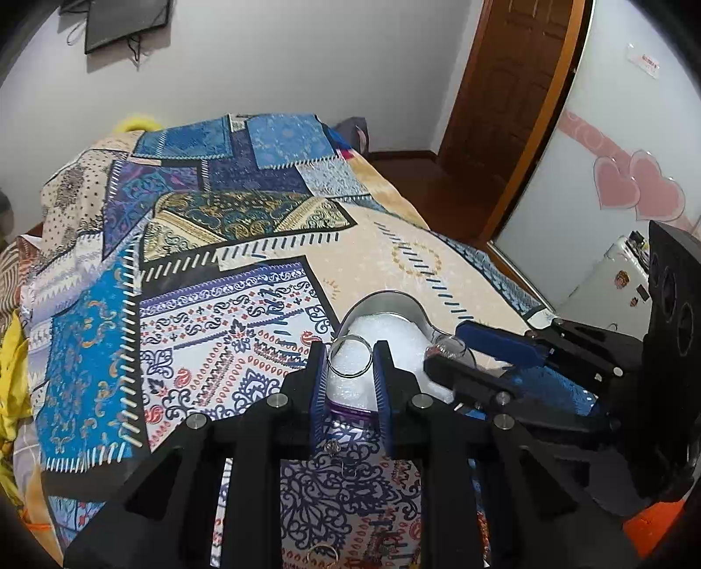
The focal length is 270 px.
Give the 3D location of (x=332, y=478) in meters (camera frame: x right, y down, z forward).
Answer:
(-0.011, 0.122, 0.134)

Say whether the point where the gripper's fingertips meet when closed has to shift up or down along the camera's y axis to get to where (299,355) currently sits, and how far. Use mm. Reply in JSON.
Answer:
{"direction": "down", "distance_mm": 20}

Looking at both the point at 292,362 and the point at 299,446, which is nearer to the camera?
the point at 299,446

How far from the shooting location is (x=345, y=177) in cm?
56.7

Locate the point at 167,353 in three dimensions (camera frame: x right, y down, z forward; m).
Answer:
(-0.145, 0.057, 0.172)

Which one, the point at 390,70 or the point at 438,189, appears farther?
the point at 438,189

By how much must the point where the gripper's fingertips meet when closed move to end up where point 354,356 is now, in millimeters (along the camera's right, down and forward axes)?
(3, 15, 46)

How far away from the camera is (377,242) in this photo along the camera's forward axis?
285mm

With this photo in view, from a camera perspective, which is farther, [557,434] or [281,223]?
[281,223]

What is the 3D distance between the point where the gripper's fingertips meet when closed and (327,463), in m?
0.082

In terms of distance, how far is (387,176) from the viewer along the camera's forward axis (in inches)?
67.20

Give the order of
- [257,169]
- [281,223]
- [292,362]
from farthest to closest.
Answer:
[257,169]
[281,223]
[292,362]

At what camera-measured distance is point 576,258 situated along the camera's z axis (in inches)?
32.47

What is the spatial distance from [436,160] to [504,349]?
7.350 feet

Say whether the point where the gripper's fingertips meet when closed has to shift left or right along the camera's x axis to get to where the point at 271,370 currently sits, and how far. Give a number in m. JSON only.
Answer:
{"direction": "left", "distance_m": 0.058}

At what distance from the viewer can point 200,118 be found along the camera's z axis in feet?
3.163

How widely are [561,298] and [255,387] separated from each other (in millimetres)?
1266

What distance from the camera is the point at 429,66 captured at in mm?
1341

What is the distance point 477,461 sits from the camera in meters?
0.061

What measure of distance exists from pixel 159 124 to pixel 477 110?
6.421 feet

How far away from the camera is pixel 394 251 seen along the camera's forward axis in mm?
276

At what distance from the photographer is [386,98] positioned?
4.711 feet

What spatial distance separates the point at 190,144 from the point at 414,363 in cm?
68.7

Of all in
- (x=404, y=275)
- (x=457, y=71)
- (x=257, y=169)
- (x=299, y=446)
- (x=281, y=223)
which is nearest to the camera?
(x=299, y=446)

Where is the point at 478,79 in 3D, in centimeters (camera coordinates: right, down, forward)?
(90.2, -143.6, 133.4)

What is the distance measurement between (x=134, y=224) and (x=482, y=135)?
200.4 centimetres

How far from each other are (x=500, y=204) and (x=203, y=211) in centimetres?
118.7
